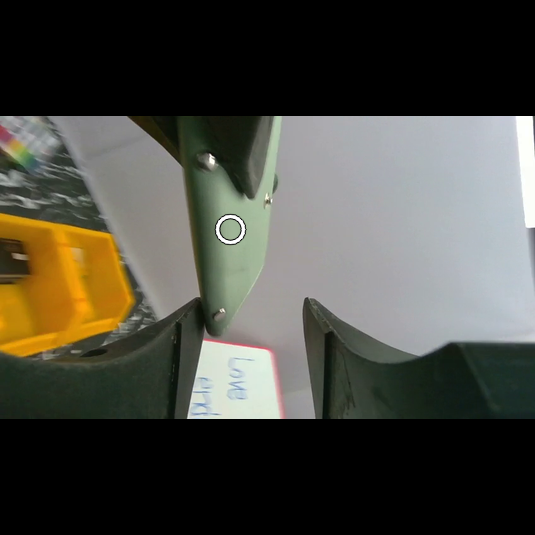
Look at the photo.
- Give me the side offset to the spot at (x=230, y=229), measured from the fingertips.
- 0.6 centimetres to the left
